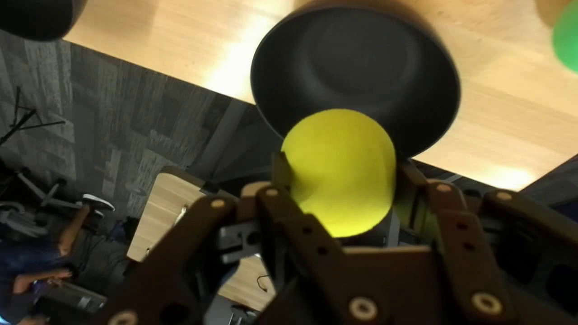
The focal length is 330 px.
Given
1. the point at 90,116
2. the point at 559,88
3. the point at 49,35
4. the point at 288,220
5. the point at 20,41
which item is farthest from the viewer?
the point at 90,116

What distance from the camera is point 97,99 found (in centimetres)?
195.2

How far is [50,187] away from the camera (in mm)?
3324

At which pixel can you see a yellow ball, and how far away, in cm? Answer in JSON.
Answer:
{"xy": [341, 140], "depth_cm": 15.3}

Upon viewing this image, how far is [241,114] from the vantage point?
1.28 metres

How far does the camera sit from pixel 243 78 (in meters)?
0.38

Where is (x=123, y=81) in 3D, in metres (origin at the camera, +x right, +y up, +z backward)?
(-0.894, 0.413, -1.755)

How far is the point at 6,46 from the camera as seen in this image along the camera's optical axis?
5.932 ft

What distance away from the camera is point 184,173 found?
0.97m

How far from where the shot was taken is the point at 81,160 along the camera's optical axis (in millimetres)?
2647

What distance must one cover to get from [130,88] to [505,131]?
1.85m

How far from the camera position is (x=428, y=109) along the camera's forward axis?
1.017 feet

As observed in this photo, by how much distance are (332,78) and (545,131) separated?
8.47 inches

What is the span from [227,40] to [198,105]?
57.66 inches

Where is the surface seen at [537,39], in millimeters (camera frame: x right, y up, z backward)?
(194, 94, -261)

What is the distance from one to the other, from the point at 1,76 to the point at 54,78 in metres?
0.43

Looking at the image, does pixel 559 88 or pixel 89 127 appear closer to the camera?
pixel 559 88

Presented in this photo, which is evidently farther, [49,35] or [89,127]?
[89,127]
